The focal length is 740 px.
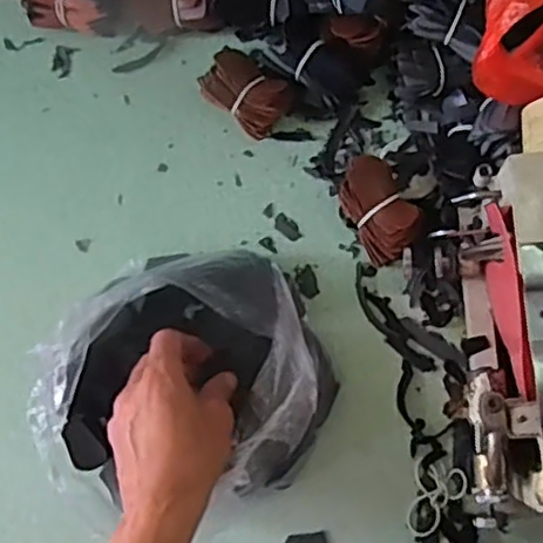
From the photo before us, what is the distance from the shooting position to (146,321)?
594mm

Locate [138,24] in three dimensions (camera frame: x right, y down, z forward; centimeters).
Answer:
(-11.4, -21.8, 65.3)

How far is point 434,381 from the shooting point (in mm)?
572

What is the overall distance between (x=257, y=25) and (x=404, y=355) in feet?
1.003

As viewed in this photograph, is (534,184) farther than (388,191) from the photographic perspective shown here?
No

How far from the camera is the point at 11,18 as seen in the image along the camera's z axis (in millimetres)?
681

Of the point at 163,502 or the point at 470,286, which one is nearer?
the point at 163,502

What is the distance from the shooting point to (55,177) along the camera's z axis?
0.651 metres

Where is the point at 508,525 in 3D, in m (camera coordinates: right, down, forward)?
(0.180, 0.192, 0.554)

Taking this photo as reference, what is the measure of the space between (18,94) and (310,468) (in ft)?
1.323

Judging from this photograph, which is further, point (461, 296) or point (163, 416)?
point (461, 296)

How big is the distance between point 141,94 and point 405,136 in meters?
0.232

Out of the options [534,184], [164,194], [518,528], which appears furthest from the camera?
[164,194]

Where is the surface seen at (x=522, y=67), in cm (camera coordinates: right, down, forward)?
(16.7, -13.6, 46.6)

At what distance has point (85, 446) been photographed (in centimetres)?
57.9

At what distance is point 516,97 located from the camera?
47.9cm

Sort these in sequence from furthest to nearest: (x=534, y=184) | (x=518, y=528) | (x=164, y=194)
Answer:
(x=164, y=194) > (x=518, y=528) > (x=534, y=184)

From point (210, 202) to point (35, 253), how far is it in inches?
5.86

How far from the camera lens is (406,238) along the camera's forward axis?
0.551m

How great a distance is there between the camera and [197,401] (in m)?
0.503

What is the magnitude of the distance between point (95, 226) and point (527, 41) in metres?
0.377

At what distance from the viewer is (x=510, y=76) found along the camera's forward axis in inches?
18.28

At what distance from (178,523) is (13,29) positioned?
458 mm
